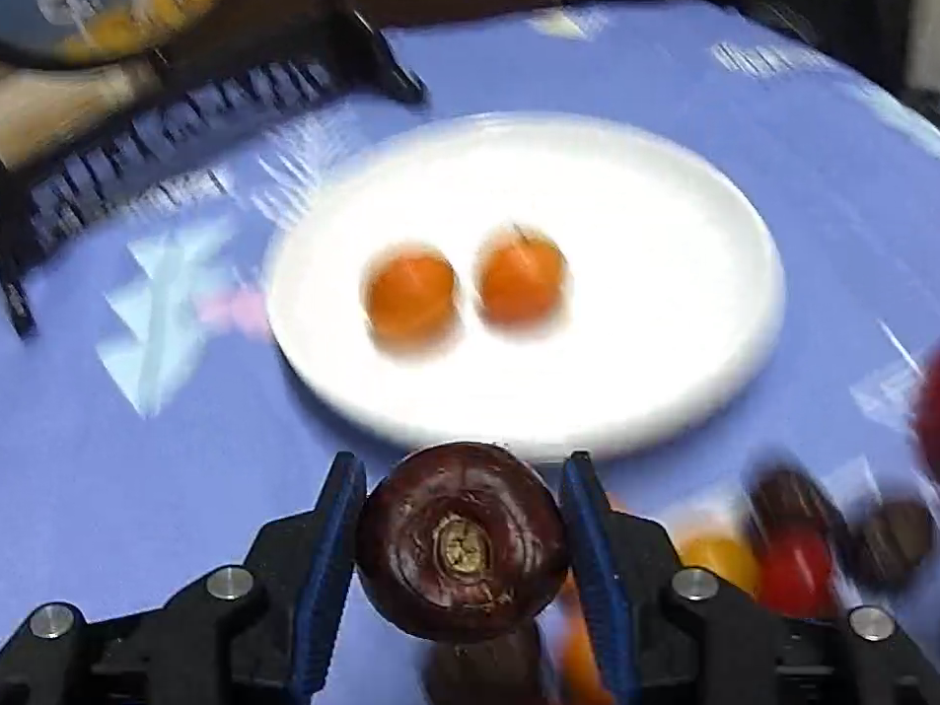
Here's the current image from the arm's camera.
> Judging by the image, how wide do you think the orange fruit at <410, 292> is?
41 mm
> The white plate at <668, 318> to the orange fruit at <410, 292>, how far?
125 mm
> I need to know which of the white plate at <668, 318> and the dark red fruit at <460, 545> is farther from the camera.
the white plate
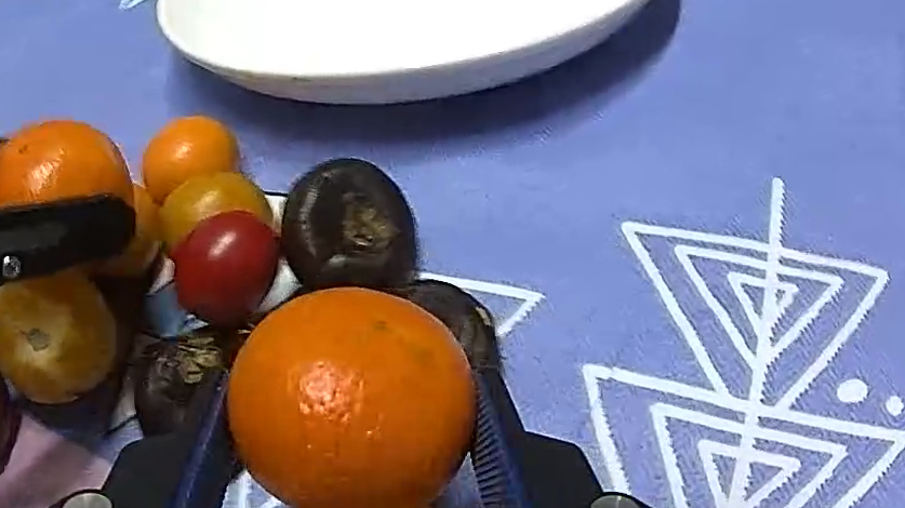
> Judging by the image, how wide do you think the dark red fruit at <227, 263> is?
26 mm
> The orange fruit at <353, 395> to the dark red fruit at <227, 263>, how far?
79 mm
> I need to know which of the orange fruit at <353, 395> and the dark red fruit at <227, 263> is farther from the camera.
the dark red fruit
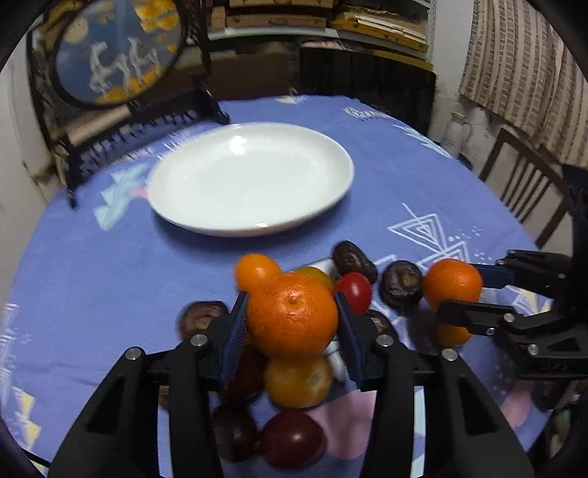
> The orange fruit at <293, 314> to the white plate at <248, 178>, how far?
225 mm
> I need to know which of the orange fruit at <293, 314> and the white plate at <248, 178> is farther from the camera.
the white plate
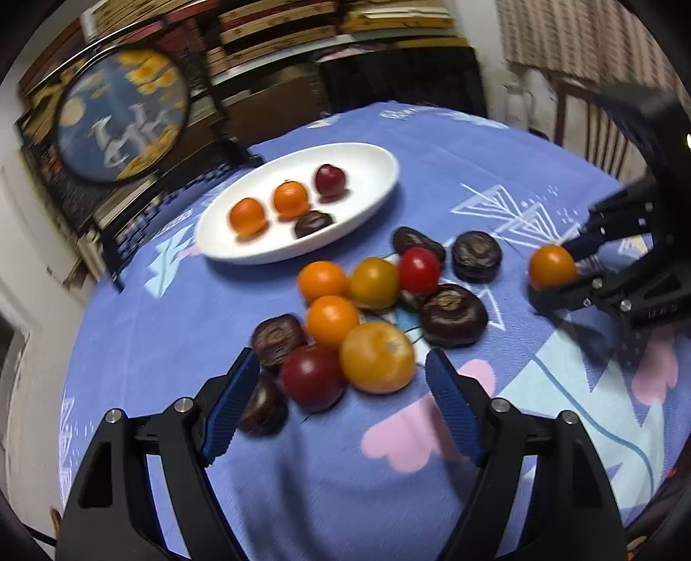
> The dark red fruit at <310, 374> to the orange fruit at <320, 279>, how far?
72 mm
> I need to know which of the orange fruit at <320, 279> and the white plate at <370, 168> is farther from the camera.
the white plate
